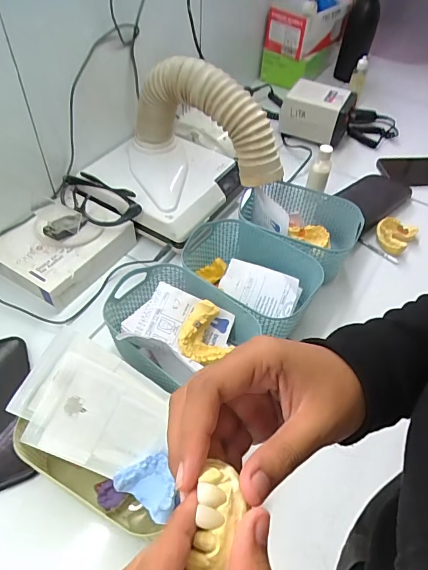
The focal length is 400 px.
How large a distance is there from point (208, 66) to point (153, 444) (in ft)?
1.494

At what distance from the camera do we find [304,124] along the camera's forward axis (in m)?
0.813

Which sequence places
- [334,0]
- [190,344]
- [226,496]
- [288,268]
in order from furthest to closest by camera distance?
1. [334,0]
2. [288,268]
3. [190,344]
4. [226,496]

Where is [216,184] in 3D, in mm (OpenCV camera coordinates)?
(4, -154, 620)

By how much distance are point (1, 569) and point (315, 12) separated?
1081mm

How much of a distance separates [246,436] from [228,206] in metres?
0.484

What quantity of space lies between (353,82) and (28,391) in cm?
98.3

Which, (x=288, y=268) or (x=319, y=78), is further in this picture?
(x=319, y=78)

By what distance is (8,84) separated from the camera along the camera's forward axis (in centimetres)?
49.5

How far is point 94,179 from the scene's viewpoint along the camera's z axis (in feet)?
1.994

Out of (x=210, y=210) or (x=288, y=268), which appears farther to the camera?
(x=210, y=210)

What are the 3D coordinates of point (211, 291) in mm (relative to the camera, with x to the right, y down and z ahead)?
(-4, 8, 488)

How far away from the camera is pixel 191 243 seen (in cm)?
53.2

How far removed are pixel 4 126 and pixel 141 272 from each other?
27.6 centimetres

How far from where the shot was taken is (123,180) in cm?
61.2

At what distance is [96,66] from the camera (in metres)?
0.609

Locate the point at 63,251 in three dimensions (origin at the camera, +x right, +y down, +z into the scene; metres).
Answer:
(-0.203, -0.046, 0.545)

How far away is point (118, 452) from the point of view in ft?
1.262

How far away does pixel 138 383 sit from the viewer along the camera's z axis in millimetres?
385

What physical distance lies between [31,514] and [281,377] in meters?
0.325

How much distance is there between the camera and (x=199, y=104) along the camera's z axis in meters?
0.546

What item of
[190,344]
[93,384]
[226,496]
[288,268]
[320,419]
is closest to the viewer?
[226,496]

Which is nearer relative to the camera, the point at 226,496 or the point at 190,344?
the point at 226,496
